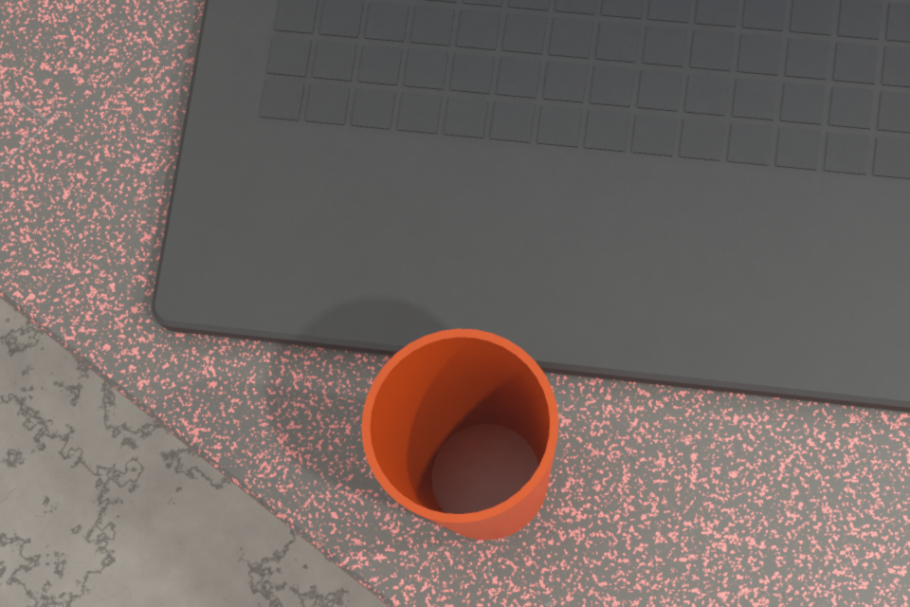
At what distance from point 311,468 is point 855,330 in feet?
0.718

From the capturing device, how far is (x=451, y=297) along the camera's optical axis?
881 millimetres

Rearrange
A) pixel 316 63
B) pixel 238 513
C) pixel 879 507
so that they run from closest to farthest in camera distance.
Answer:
pixel 879 507, pixel 316 63, pixel 238 513

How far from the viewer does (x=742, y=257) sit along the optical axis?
0.872 m

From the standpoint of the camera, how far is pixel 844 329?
0.860 meters

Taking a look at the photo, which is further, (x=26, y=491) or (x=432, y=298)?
(x=26, y=491)

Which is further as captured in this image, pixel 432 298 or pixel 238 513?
pixel 238 513

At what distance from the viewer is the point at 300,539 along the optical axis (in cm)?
160.4

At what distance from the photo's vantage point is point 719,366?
2.827ft

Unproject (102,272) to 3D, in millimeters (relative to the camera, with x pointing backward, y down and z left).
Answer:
(-912, -13, 144)

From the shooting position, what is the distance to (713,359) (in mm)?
863

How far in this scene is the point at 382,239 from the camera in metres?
0.890

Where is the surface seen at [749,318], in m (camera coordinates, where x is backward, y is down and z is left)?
(-0.865, 0.006, -0.114)

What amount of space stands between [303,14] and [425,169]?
0.279 feet

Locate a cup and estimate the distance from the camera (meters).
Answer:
(463,432), 0.874 meters

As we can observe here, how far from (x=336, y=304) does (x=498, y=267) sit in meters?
0.066

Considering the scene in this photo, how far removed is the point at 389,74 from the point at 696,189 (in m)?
0.134

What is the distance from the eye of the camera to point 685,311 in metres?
0.869
